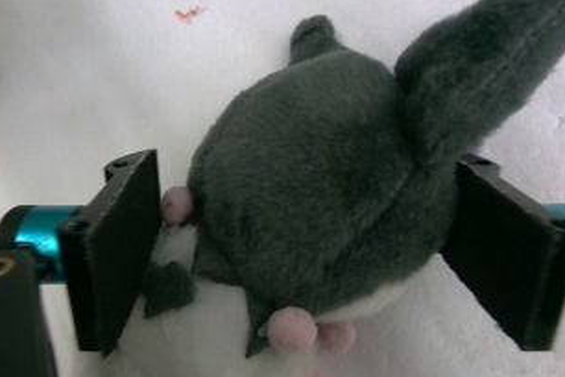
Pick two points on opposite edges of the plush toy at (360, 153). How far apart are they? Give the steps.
Physical size ≈ 4.6 cm
Endpoints: (262, 80), (451, 220)
Apparent size = √((451 − 262)² + (220 − 80)²) = 235 px
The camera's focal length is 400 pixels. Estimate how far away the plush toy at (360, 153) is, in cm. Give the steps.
Depth = focal length × physical size ÷ apparent size = 400 × 4.6 ÷ 235 = 7.8 cm
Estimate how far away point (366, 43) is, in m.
0.139
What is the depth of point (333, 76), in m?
0.081
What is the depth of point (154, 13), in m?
0.170
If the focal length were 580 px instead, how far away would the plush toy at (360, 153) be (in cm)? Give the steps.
Depth = focal length × physical size ÷ apparent size = 580 × 4.6 ÷ 235 = 11.4 cm
